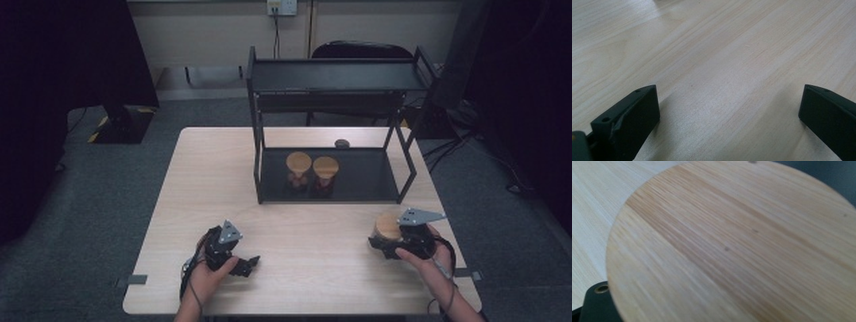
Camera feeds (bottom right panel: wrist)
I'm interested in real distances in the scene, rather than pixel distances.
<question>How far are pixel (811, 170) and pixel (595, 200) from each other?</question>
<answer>10.4 in</answer>
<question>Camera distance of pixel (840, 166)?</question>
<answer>8.5 in</answer>
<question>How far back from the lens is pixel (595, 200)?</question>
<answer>7.6 in</answer>
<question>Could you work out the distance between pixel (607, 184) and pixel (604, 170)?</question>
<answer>1.3 in</answer>
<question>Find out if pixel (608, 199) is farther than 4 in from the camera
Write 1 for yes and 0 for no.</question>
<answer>1</answer>
